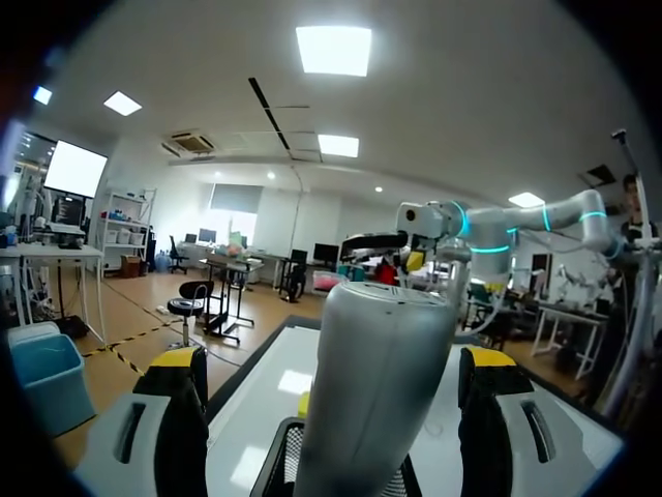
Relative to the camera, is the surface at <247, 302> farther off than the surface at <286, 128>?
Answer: yes
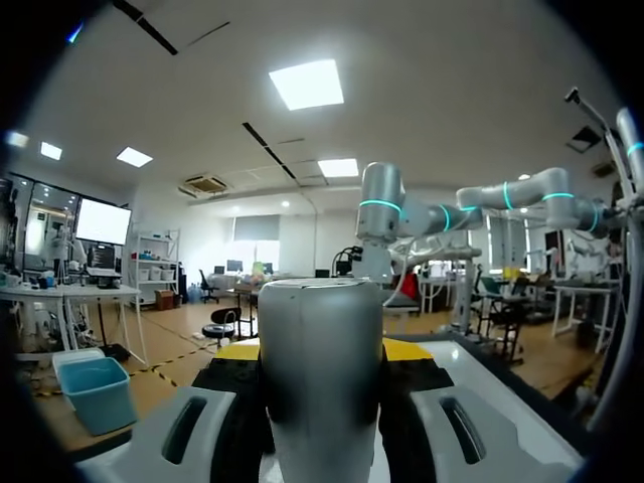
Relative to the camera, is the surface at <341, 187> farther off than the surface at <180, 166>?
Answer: yes
